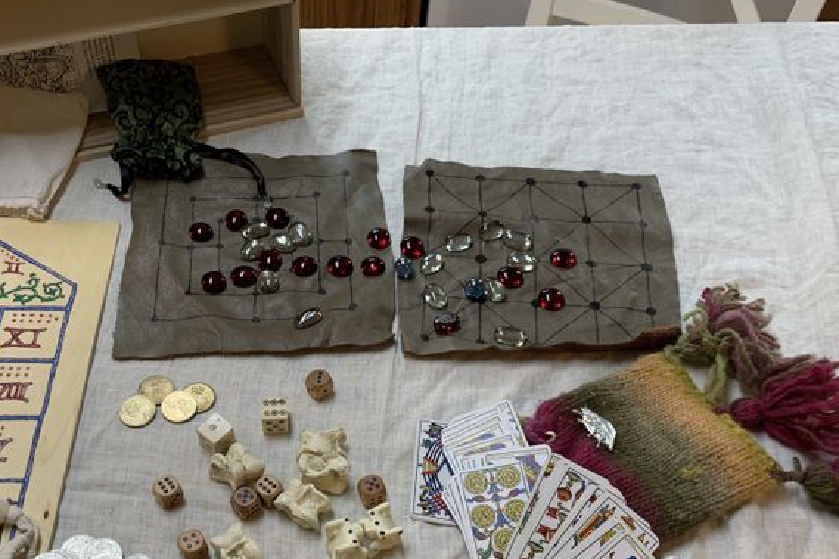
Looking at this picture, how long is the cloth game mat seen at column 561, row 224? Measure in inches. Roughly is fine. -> 8
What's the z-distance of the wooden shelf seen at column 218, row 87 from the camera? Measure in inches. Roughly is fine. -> 44
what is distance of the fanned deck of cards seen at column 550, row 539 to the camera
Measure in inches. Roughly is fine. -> 32
